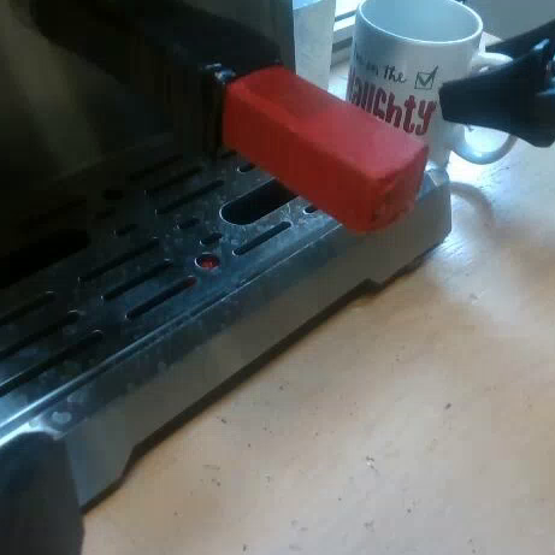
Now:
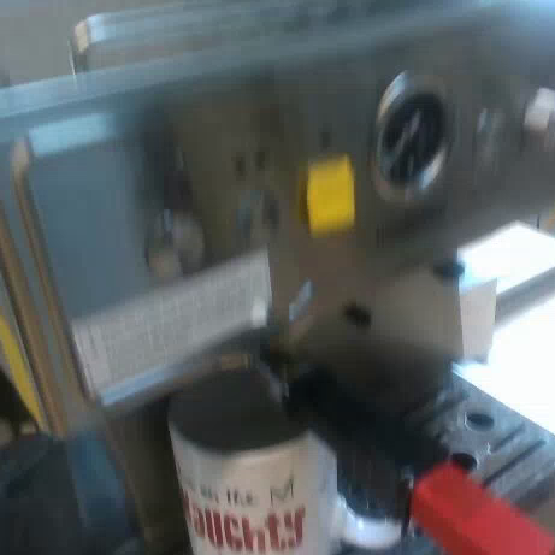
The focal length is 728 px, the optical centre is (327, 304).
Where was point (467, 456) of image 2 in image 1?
hidden
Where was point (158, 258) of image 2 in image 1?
out of view
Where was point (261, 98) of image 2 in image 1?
out of view
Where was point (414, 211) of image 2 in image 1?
out of view
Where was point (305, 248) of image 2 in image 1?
out of view
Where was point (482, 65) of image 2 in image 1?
out of view
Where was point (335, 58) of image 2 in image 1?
out of view
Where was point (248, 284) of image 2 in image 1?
out of view
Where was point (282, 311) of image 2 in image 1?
out of view
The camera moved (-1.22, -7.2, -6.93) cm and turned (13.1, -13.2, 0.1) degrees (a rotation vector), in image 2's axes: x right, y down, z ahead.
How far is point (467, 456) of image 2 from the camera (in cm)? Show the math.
In image 1: hidden, so can't triangulate
Estimated depth ≈ 45.1 cm
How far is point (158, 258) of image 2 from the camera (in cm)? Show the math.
In image 1: out of view, so can't triangulate
Estimated depth ≈ 22.0 cm
